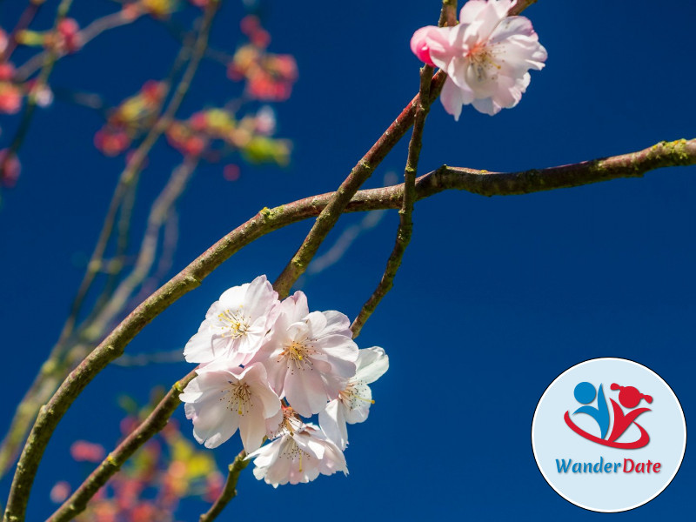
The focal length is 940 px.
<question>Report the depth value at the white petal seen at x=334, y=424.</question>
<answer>30.1 cm.</answer>
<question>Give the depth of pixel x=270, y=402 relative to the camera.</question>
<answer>28.1 cm.</answer>
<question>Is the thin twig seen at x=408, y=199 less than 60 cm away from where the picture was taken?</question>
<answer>Yes.</answer>
